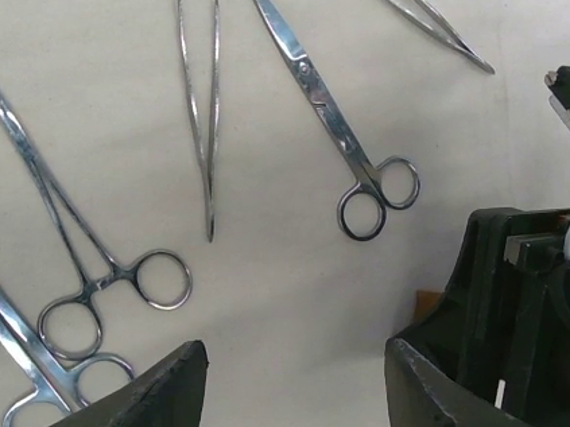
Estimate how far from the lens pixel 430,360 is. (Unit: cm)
24.5 cm
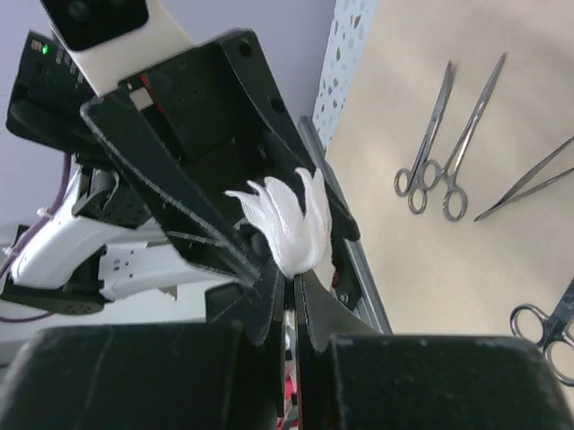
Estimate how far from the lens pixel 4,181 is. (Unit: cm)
61.8 cm
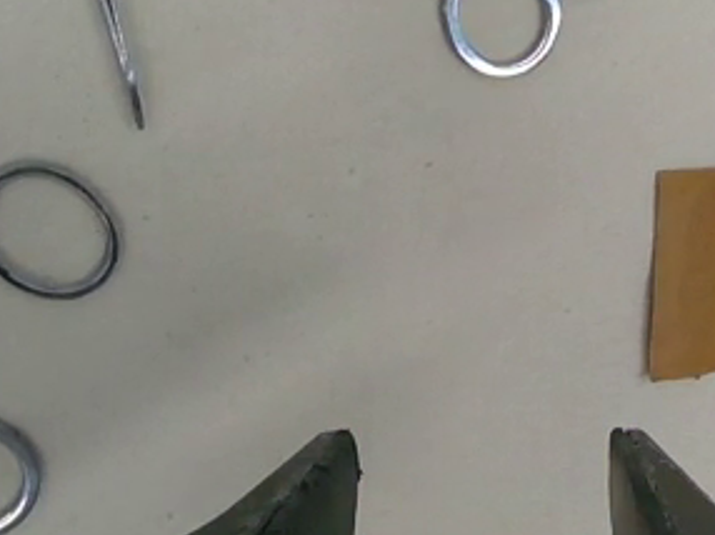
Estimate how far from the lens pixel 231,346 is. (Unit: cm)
21.7 cm
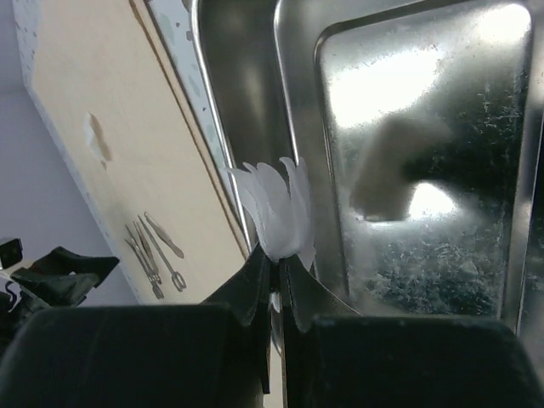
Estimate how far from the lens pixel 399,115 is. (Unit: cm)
14.2 cm
